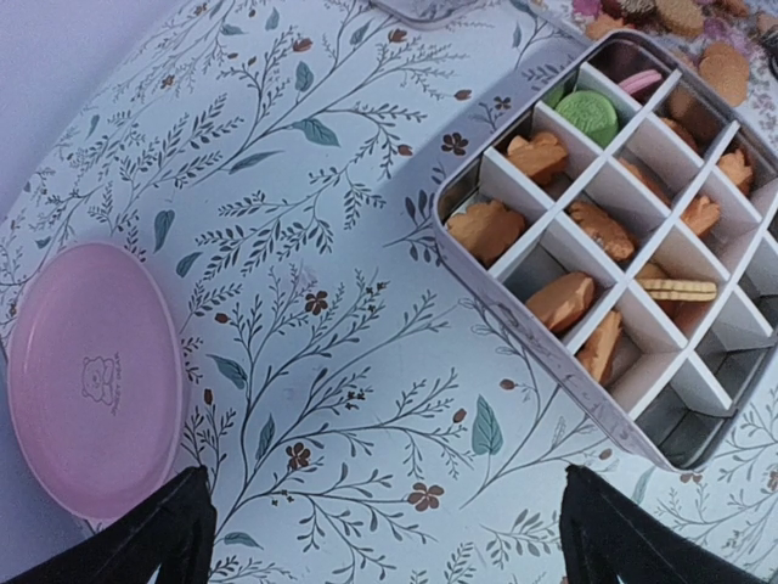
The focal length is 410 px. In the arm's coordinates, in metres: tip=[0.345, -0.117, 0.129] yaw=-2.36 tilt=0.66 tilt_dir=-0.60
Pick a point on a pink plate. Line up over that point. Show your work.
Pink plate: at (95, 383)
Spot straight below the gripper: (420, 427)
Gap right in the image ≈ -0.234 m
Gap up in the image ≈ 0.013 m
Image right, in the arm's axes = (cos(yaw), sin(yaw)) = (cos(-2.36), sin(-2.36)) = (-0.710, -0.704)
Image up, in the arm's axes = (-sin(yaw), cos(yaw)) = (0.704, -0.710)
Move = gap right * image right + gap up * image up = -0.234 * (-0.710, -0.704) + 0.013 * (0.704, -0.710) = (0.175, 0.156) m
New position = tip + move = (0.345, -0.117) + (0.175, 0.156) = (0.520, 0.039) m
Distance to move = sqrt(0.175^2 + 0.156^2) = 0.234 m
Lined up before moving (within 0.02 m)? 0.234 >= 0.02, so no
